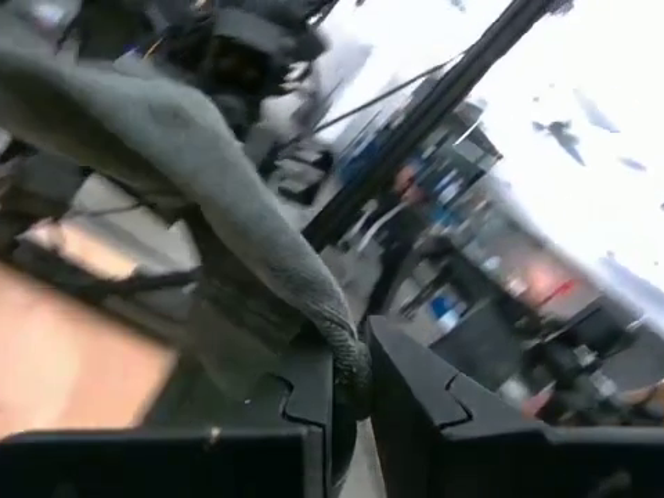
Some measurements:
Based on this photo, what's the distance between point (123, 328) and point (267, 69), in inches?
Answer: 20.7
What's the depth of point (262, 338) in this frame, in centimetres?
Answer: 11.3
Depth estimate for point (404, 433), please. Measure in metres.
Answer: 0.072
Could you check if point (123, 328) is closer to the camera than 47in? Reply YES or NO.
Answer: YES
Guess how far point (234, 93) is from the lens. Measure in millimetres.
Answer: 329
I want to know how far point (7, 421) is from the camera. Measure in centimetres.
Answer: 45.4
